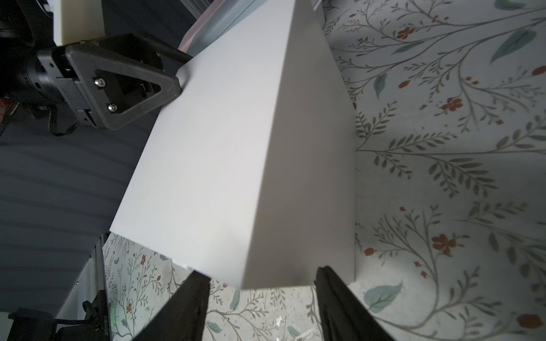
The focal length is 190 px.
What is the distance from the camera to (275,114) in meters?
0.090

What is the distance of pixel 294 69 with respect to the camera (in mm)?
106

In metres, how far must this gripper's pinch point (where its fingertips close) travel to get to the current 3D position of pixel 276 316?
0.137

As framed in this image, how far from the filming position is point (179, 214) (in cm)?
10.3

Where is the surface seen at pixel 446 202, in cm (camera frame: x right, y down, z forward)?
(14.3, 2.6, 14.9)

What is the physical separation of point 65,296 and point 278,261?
2.861ft

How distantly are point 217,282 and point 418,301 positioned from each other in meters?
0.220

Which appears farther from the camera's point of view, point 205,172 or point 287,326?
point 287,326

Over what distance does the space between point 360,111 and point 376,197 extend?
9.6cm

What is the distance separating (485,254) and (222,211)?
0.178 m

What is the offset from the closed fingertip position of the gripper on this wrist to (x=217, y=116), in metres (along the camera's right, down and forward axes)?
(-0.029, -0.080, 0.023)

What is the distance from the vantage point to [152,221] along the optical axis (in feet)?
0.391

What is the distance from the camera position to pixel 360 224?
0.180m

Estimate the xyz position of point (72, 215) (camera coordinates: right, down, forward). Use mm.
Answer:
(-550, 131, 548)

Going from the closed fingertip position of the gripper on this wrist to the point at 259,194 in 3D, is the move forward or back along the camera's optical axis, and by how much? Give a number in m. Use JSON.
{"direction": "back", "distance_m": 0.019}

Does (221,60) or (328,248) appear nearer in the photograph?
(328,248)

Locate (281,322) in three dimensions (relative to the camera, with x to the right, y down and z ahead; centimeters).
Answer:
(1.7, 14.4, 19.1)

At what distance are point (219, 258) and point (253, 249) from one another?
0.015 meters

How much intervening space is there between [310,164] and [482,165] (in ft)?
0.466

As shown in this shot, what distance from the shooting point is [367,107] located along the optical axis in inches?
8.57

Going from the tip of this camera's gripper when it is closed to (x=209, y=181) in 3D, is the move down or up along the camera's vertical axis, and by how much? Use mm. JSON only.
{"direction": "up", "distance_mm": 44}

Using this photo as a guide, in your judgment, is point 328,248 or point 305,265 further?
point 328,248

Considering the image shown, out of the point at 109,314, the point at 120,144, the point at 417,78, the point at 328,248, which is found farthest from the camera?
the point at 120,144

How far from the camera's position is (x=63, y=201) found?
52.6 centimetres

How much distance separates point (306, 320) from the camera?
0.584 ft

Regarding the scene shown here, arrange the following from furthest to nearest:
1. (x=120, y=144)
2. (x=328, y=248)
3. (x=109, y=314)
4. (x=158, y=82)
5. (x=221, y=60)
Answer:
(x=120, y=144) > (x=109, y=314) > (x=158, y=82) > (x=221, y=60) > (x=328, y=248)

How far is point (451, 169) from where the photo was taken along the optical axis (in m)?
0.155
